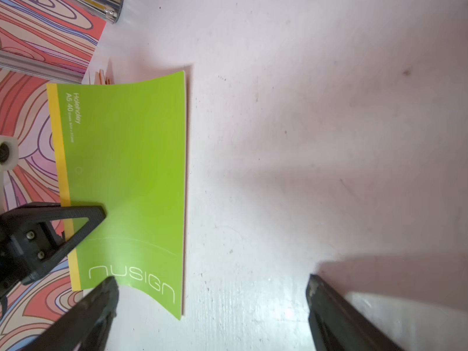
gripper lateral delta to the yellow strip at (57, 150): left: 0.174 m
alignment offset from the tool axis to the green cover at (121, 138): left: 0.106 m and up: 0.025 m
gripper advance to level with the yellow strip at (57, 150): 0.138 m
the green cover depth along approach from the jaw tips: 0.148 m
